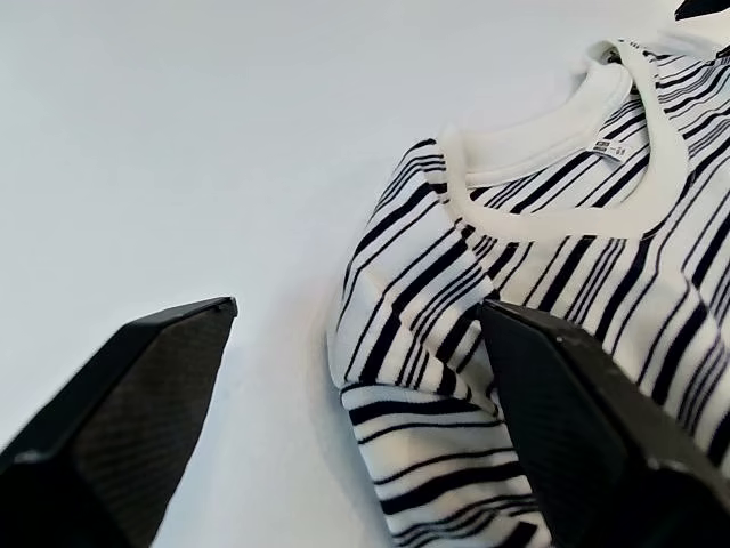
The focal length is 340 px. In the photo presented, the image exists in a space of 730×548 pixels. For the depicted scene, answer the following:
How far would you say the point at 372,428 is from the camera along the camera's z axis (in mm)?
95

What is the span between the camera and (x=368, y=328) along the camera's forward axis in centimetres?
10.2

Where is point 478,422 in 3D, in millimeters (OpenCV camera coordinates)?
(30, 36, 95)

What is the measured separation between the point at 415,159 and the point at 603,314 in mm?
89

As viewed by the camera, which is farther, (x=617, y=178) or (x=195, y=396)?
(x=617, y=178)

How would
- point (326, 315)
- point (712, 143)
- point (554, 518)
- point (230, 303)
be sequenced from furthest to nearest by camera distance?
point (712, 143)
point (326, 315)
point (230, 303)
point (554, 518)

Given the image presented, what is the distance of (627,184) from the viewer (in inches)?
6.35

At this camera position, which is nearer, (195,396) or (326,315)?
(195,396)

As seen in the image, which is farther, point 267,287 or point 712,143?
point 712,143

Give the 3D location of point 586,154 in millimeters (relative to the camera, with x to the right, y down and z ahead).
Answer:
(108, -68, 171)

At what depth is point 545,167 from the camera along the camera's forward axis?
0.538 feet

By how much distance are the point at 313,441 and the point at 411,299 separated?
0.055 meters

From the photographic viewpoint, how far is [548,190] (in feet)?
0.516

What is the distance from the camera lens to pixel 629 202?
0.504 ft

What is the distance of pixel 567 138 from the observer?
0.170 m

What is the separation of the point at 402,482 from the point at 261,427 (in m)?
0.047

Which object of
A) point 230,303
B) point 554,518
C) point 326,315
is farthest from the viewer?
point 326,315

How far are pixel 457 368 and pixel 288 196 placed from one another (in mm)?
103

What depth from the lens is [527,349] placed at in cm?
7.3

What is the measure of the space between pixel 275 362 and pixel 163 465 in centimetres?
5.5

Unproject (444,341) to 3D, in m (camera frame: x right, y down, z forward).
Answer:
(0.023, 0.015, 0.102)

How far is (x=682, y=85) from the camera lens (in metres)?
0.205

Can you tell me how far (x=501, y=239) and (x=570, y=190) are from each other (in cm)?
4.9
